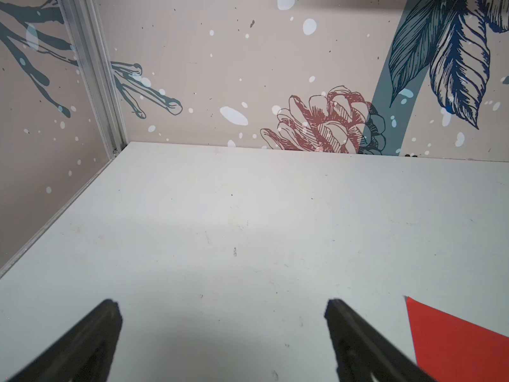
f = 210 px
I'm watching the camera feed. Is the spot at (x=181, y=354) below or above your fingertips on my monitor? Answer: The spot at (x=181, y=354) appears below the fingertips in the picture.
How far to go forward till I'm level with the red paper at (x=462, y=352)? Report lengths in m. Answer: Approx. 0.035 meters.
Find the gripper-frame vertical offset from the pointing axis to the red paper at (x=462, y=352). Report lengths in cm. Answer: Move the gripper 10.2 centimeters down.
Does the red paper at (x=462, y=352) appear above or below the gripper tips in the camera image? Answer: In the camera image, the red paper at (x=462, y=352) is below the gripper tips.
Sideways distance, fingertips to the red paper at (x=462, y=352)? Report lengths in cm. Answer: Best guess: 19.3 centimeters right.
